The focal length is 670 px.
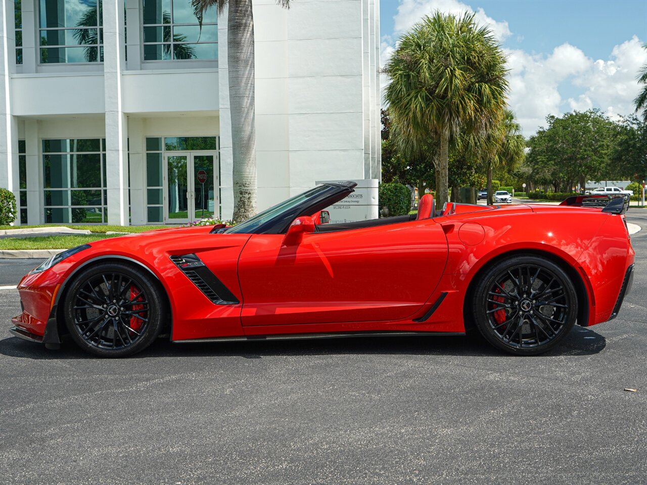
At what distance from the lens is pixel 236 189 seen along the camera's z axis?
16.0 meters

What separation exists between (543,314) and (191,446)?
275cm

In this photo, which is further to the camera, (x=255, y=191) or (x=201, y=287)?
(x=255, y=191)

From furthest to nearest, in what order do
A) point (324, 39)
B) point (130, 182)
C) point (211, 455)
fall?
point (130, 182) > point (324, 39) > point (211, 455)

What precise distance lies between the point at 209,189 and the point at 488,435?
74.7 feet

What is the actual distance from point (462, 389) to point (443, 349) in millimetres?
1048

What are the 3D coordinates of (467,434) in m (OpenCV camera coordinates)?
(0.71, 0.94, 3.27)

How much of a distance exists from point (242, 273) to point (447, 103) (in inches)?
740

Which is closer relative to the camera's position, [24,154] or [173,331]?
[173,331]

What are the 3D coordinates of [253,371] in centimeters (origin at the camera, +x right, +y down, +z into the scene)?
(-47, 87, 446)

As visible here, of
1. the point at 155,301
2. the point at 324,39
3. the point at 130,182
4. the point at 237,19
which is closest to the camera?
the point at 155,301

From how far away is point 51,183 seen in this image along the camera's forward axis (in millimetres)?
25719

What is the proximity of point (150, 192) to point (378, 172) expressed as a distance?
11.7m

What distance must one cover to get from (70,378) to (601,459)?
3180 millimetres

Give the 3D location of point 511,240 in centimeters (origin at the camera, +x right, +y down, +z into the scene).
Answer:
(132, -1, 467)

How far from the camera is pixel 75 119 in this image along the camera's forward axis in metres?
25.1

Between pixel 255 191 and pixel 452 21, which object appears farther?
pixel 452 21

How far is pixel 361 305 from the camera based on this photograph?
471 cm

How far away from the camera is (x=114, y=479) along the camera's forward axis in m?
2.77

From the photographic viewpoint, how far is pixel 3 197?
22703 mm

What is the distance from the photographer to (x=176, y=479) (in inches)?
109

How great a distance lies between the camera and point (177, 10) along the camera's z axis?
2397 cm

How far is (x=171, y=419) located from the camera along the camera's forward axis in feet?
11.5
